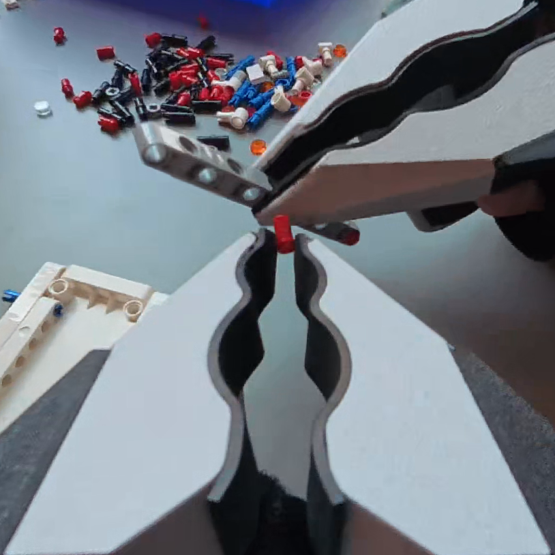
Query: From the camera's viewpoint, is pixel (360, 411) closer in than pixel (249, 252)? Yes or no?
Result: Yes.
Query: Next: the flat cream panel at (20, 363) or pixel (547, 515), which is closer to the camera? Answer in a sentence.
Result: When the flat cream panel at (20, 363) and pixel (547, 515) are compared by distance to the camera, the closer is pixel (547, 515).
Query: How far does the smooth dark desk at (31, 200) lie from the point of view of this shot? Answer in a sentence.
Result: The depth of the smooth dark desk at (31, 200) is 10 in.
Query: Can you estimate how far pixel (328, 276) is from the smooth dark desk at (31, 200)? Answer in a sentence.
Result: The 3D distance between the smooth dark desk at (31, 200) and pixel (328, 276) comes to 7 in.
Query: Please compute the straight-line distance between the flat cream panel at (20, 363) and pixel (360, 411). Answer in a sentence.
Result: The straight-line distance between the flat cream panel at (20, 363) and pixel (360, 411) is 6 in.
